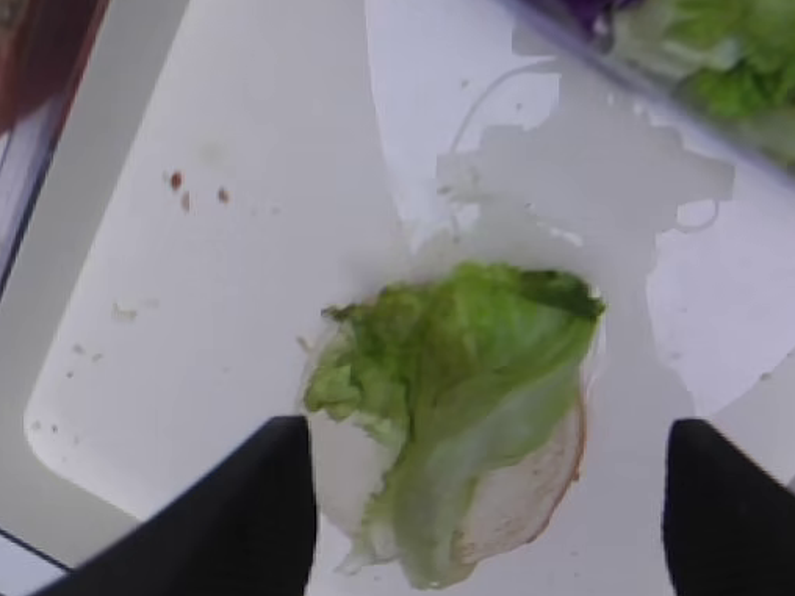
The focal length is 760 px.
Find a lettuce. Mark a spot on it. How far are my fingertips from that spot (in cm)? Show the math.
Where the fingertips would meet: at (490, 478), depth ~ 11.9 cm
Lettuce: at (457, 368), depth ~ 22.1 cm
Ahead = object depth - fingertip depth = 22.1 - 11.9 = 10.2 cm
Right of the fingertips ~ -1.0 cm
Down from the fingertips ~ -0.4 cm
Total distance = sqrt(ahead**2 + right**2 + down**2) = sqrt(10.2**2 + (-1.0)**2 + (-0.4)**2) = 10.3 cm
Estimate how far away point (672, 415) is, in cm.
24.4
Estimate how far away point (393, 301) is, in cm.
22.3
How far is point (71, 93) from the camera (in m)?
0.235
